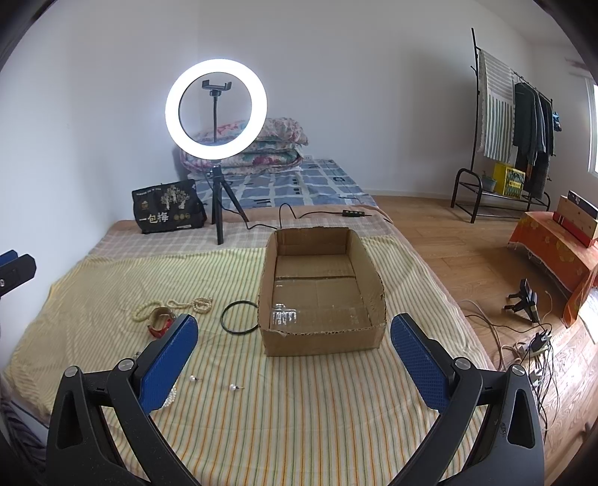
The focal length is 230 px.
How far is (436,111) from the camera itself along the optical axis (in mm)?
1419

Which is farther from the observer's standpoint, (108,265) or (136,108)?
(136,108)

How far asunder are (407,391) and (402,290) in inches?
7.98

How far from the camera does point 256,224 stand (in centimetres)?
63.7

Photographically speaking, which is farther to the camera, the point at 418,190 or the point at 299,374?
the point at 418,190

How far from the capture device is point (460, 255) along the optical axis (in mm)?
1046

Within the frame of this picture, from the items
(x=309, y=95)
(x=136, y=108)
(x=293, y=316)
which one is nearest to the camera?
(x=293, y=316)

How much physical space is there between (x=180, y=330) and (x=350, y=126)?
72.13 inches

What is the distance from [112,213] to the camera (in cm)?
66.9

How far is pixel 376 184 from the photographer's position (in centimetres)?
181.1

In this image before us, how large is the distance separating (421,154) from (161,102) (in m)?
1.957

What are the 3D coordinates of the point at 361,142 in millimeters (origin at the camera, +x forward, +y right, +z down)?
(1625, 531, -839)

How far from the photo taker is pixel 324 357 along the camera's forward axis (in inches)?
11.36

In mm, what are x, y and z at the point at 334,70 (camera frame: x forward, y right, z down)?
(1314, 298, -1326)

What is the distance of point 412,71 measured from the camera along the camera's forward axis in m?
1.256

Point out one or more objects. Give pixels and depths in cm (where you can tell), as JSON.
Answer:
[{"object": "bangle", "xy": [239, 316]}, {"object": "open cardboard box", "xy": [321, 295], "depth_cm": 38.8}, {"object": "clothes rack", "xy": [504, 131]}, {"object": "orange-covered stand", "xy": [561, 243]}]

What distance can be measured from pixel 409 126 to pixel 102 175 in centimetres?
202.6

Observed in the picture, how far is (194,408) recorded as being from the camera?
0.714 feet
